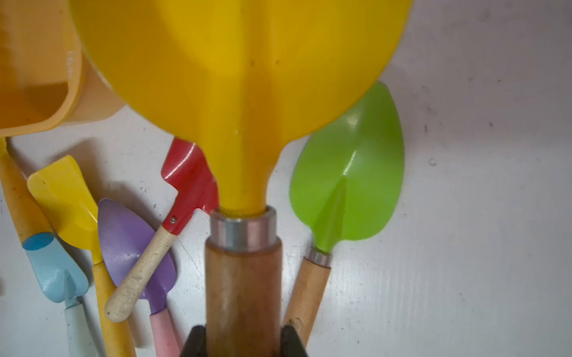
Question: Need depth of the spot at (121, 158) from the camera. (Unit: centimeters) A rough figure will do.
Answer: 23 cm

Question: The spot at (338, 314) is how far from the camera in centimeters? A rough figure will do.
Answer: 22 cm

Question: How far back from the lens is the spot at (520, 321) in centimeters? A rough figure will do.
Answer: 20 cm

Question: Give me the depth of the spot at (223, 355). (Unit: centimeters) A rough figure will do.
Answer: 6 cm

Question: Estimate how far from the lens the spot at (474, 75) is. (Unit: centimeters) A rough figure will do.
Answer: 19 cm

